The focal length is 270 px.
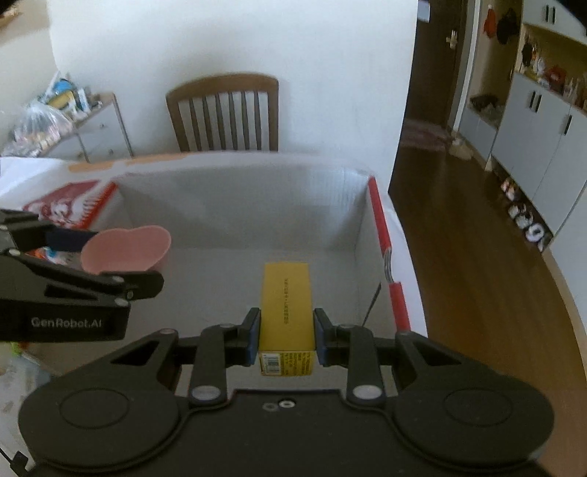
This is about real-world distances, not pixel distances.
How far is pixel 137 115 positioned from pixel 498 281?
198.3 cm

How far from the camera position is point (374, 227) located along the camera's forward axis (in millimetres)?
212

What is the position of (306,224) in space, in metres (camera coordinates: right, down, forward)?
(0.018, -0.028, 0.286)

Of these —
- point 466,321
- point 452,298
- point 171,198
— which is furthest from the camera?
point 452,298

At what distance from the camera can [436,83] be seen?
6.502ft

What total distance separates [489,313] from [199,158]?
135.2 centimetres

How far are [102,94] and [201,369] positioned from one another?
138.0cm

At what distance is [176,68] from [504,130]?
222.8cm

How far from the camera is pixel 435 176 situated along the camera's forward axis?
1763 millimetres

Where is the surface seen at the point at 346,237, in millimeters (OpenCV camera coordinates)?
(63, -14, 293)

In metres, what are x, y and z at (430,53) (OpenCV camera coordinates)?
(1.312, -1.813, 1.766)

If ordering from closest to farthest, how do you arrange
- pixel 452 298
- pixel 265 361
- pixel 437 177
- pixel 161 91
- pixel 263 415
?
1. pixel 263 415
2. pixel 265 361
3. pixel 161 91
4. pixel 452 298
5. pixel 437 177

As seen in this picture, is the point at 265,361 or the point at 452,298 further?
the point at 452,298

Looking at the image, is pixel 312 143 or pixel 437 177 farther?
pixel 437 177

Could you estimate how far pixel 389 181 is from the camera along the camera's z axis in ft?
4.029

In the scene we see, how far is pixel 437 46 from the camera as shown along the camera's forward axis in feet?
5.571

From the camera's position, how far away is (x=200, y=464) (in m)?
0.035

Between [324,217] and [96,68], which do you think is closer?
[324,217]

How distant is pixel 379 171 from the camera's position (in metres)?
1.191

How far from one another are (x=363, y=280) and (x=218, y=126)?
3.366ft

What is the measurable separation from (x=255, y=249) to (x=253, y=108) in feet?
2.909

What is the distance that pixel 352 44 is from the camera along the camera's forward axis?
771 mm

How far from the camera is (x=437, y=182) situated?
172.1cm
